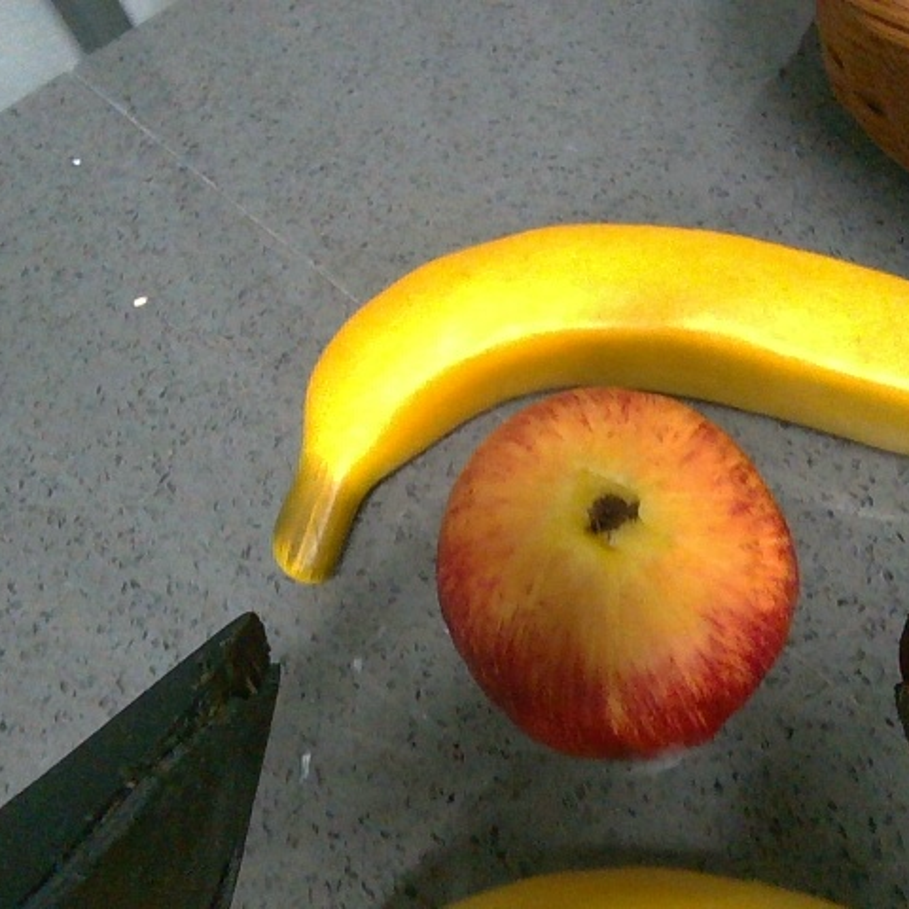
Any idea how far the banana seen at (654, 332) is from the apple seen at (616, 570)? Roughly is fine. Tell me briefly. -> Just about 0.07 meters.
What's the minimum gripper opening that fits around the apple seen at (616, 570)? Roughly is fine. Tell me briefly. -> Around 0.06 meters across.
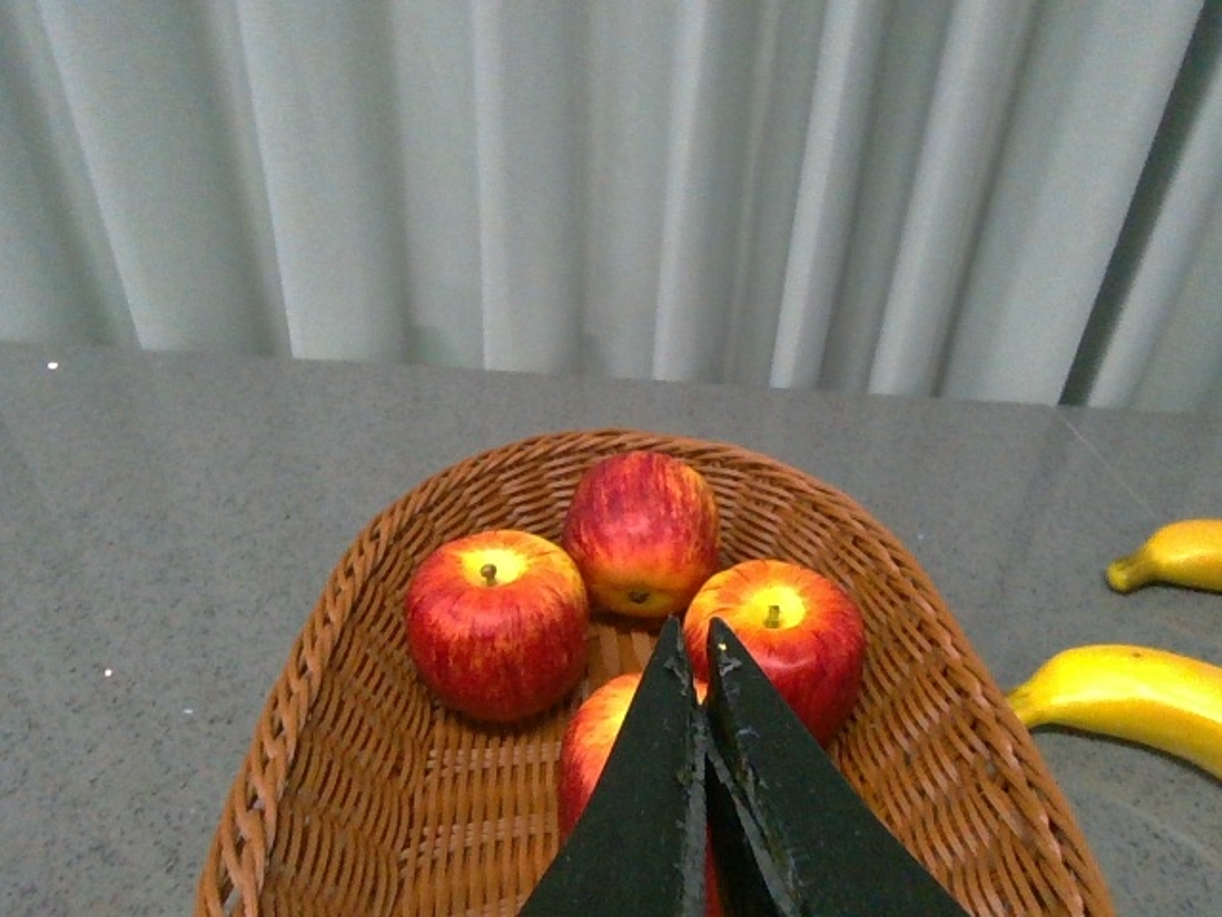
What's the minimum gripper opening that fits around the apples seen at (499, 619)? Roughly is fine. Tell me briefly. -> Around 0.07 meters across.
